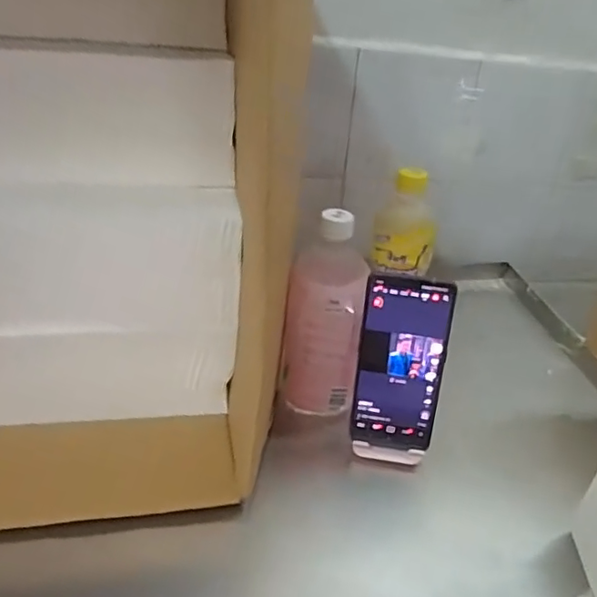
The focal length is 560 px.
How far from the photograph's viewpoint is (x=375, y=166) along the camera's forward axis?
743mm

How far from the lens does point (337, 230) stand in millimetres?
505

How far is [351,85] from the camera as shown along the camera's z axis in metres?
0.693

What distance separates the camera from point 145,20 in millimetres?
730

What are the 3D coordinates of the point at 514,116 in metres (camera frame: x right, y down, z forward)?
(0.279, -0.233, 0.726)

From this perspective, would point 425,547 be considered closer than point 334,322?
No

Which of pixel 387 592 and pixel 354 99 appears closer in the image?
pixel 387 592

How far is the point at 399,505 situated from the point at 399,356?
0.668 feet

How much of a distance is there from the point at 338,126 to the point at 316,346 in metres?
0.324

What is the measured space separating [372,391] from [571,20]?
52.3 cm

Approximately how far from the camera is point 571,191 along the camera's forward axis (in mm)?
782

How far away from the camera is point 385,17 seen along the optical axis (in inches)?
26.16

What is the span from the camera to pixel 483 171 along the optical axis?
2.471 ft

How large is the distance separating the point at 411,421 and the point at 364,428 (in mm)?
44

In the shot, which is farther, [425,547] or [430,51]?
[430,51]

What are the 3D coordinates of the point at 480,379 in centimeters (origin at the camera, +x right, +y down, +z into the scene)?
(21.3, 9.5, 63.6)

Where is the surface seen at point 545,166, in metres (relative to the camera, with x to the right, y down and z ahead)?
(0.337, -0.179, 0.759)

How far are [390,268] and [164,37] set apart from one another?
1.431 feet

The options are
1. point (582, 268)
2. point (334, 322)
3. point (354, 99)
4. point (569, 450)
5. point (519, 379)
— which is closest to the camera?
point (334, 322)

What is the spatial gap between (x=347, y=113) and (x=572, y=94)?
29.5cm

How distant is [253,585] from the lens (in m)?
0.617

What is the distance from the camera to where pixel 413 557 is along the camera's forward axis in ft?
1.903

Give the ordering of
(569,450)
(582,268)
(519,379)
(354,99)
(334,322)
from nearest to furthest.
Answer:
1. (334,322)
2. (569,450)
3. (519,379)
4. (354,99)
5. (582,268)
